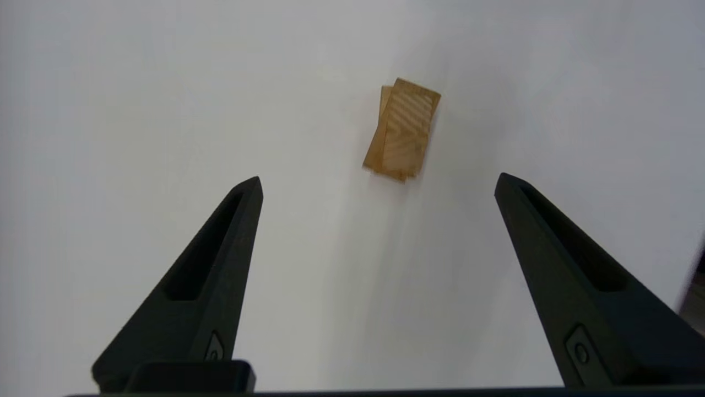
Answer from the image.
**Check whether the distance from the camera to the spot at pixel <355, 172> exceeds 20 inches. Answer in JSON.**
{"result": false}

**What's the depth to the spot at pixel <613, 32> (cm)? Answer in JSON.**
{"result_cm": 24.3}

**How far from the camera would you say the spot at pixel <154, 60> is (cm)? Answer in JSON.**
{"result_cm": 28.0}

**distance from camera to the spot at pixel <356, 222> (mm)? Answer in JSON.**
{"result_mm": 285}

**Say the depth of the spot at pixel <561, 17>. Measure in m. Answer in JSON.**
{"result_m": 0.245}

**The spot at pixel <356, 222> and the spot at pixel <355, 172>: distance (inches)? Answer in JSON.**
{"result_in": 1.6}

